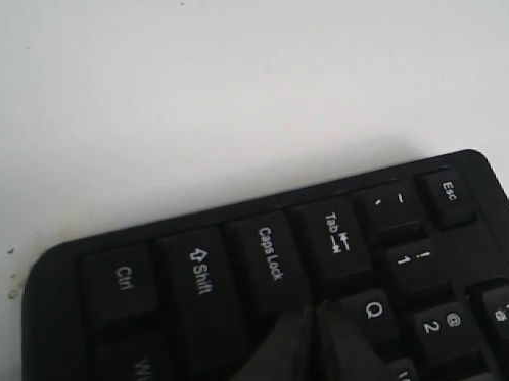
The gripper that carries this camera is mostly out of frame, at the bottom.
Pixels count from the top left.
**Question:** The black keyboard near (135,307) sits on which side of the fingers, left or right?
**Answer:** Left.

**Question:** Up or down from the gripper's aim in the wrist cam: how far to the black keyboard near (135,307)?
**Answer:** 0.4 inches up.

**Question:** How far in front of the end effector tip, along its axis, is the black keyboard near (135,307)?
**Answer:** 0.4 inches.

